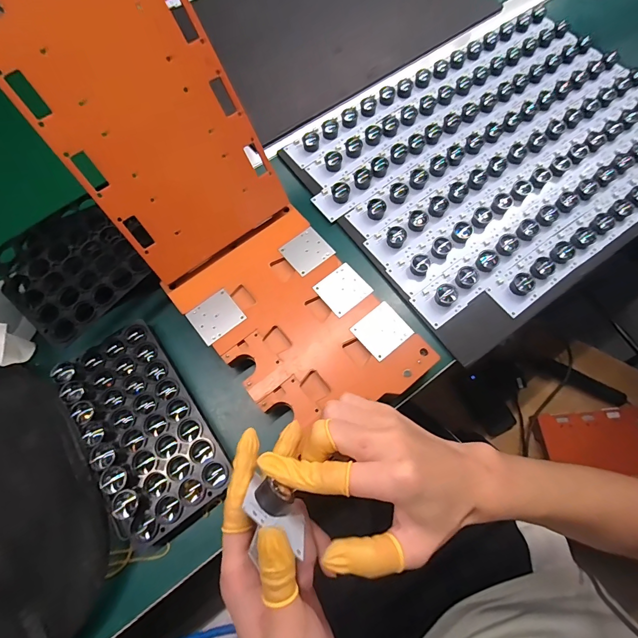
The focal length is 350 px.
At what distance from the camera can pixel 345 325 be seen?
1.182 ft

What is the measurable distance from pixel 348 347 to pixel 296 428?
117 mm

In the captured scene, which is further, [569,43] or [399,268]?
[569,43]

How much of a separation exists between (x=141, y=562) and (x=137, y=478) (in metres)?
0.073

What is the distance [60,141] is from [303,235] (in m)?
0.227

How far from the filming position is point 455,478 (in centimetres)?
24.0

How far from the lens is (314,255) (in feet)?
1.269

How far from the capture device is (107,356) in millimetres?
365

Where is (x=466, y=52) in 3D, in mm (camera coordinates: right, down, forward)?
(217, -392, 522)

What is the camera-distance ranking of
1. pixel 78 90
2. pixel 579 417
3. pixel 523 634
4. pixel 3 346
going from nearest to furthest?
pixel 78 90 → pixel 3 346 → pixel 523 634 → pixel 579 417

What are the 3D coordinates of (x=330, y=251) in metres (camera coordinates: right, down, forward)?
(0.012, -0.073, 0.387)

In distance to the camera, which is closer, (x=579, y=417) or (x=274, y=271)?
(x=274, y=271)

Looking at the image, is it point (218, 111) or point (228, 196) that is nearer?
point (218, 111)

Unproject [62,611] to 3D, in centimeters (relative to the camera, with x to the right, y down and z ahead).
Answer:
(-21.3, 24.3, 29.4)

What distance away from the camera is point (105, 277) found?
357mm

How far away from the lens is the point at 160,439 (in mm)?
337

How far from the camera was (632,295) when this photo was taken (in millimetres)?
1208

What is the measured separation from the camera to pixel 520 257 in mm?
414

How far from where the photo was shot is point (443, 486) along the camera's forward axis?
22.6 cm

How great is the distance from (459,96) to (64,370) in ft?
1.959

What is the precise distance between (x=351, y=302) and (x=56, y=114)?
29.3 centimetres

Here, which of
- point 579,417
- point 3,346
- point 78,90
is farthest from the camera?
point 579,417

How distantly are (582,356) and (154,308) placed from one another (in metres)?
0.993
